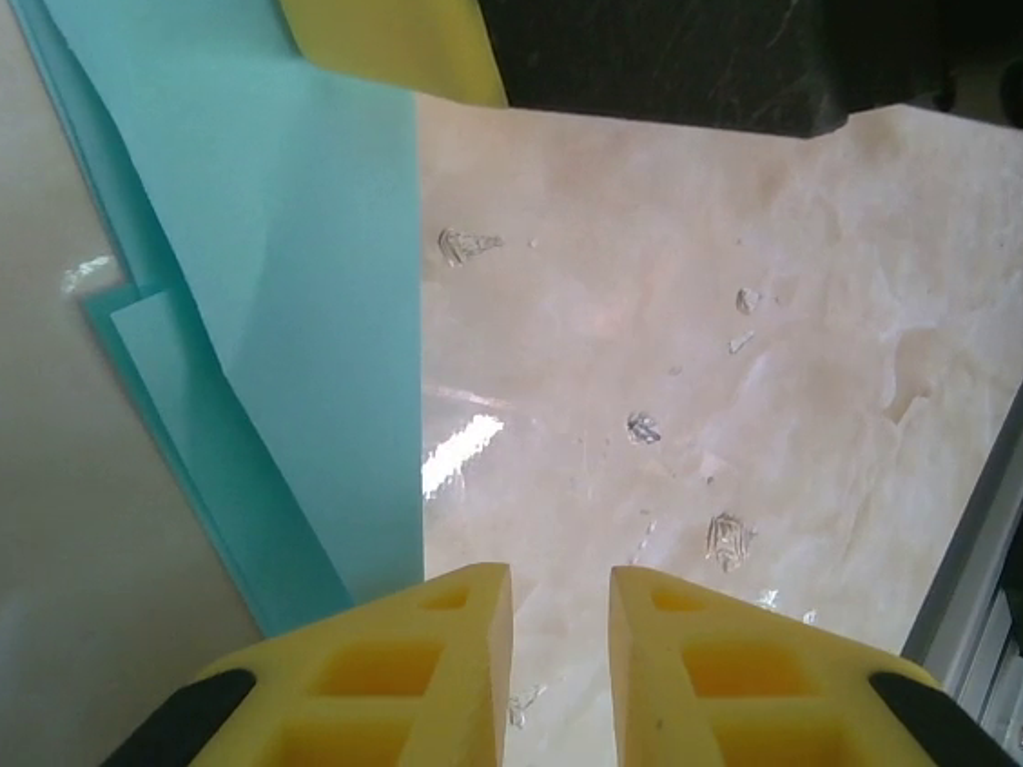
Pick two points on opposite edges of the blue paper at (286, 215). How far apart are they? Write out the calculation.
Real size ≈ 3.8 cm
Edge pixels: (180, 268), (411, 154)
Size in the image = √((411 − 180)² + (268 − 154)²) = 258 px
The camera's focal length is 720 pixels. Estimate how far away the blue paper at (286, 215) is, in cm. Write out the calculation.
Distance from the camera = focal length × real size / size in the image = 720 × 3.8 / 258 = 10.6 cm
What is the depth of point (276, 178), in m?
0.10
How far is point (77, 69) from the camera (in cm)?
8.2
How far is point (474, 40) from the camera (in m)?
0.07
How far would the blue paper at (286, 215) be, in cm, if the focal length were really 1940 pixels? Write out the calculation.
Distance from the camera = focal length × real size / size in the image = 1940 × 3.8 / 258 = 28.6 cm
